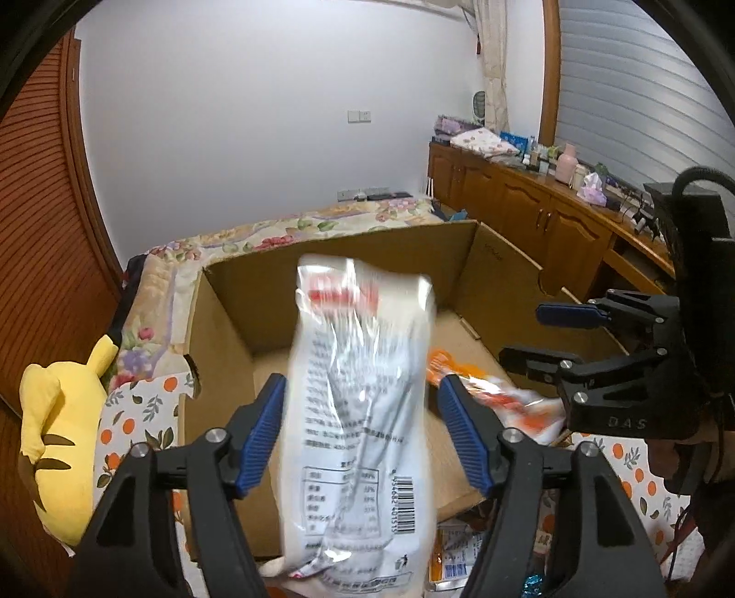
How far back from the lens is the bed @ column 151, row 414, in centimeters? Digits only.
23.0
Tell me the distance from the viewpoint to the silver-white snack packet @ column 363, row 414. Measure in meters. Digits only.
0.103
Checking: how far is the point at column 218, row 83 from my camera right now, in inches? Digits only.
44.7
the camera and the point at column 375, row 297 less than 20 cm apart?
yes
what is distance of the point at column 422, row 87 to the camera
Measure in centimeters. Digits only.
159.3
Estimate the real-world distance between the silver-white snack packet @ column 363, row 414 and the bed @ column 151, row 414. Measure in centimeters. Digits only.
28.1
